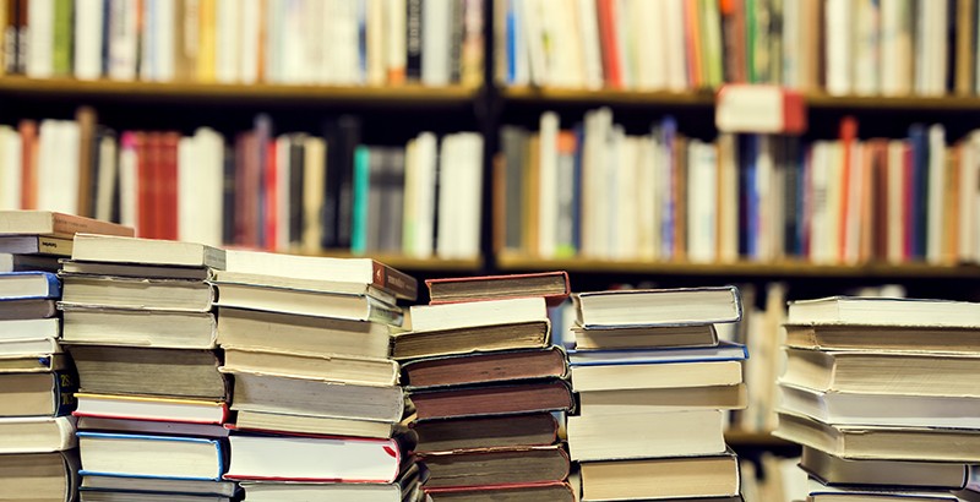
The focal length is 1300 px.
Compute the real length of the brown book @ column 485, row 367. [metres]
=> 0.18 m
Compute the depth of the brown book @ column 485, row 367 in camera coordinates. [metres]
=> 1.44 m
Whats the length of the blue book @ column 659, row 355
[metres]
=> 0.20 m
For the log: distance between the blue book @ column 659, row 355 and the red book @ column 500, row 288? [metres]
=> 0.19 m
